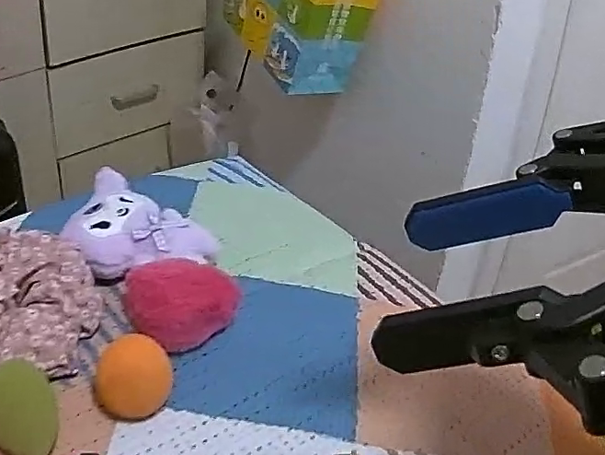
Sweeping your gaze from the left side of the picture, which of the orange ball at <133, 375> or the green sponge would you notice later?
the orange ball
If the orange ball at <133, 375> were pushed straight toward the green sponge, which way would it move from the camera's view, right or left?
left
Sweeping a ruler's edge top-to-bottom across the picture, which object does it meet first, the purple plush or the pink fuzzy ball at <186, 305>?
the purple plush
Which side, right or left, should the arm veer to avoid clipping the purple plush?
right
If the robot turns its camera a little to the left, does the purple plush move toward the middle of the view?
yes
Taking image rows numbered from the top, is the row of the green sponge minus the row of the purple plush negative or positive?
positive
